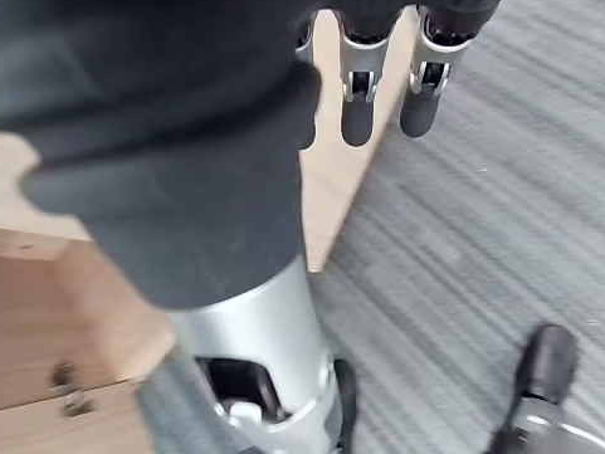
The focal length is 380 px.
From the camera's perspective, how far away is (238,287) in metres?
0.141

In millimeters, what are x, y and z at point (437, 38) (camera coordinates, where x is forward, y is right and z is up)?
(98, 35, 49)

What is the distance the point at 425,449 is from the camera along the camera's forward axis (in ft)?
1.937

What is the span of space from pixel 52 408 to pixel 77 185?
745 millimetres

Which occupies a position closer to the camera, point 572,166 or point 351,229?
point 572,166

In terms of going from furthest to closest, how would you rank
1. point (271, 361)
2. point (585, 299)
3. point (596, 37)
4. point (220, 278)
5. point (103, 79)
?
point (596, 37) > point (585, 299) > point (271, 361) > point (220, 278) > point (103, 79)

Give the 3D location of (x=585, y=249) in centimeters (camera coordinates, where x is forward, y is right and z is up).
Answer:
(55.9, 42.3, -3.4)

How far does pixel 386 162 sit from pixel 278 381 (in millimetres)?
609

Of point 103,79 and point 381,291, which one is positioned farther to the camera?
point 381,291

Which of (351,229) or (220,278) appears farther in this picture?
(351,229)

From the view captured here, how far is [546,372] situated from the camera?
0.534m

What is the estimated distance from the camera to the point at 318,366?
20.1 centimetres

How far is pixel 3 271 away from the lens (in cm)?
78.8

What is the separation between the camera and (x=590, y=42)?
2.045 ft

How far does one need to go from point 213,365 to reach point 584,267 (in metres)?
0.598

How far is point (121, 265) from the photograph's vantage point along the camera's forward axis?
128 millimetres

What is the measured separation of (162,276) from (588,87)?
2.437 feet

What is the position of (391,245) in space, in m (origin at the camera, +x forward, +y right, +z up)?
(0.688, 0.162, -0.034)

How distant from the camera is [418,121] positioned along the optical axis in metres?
0.173

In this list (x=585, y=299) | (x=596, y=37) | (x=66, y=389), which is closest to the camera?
(x=585, y=299)

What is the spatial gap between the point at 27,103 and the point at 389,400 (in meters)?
0.661

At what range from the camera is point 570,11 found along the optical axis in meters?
0.649

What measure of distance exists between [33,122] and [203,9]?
0.060 meters
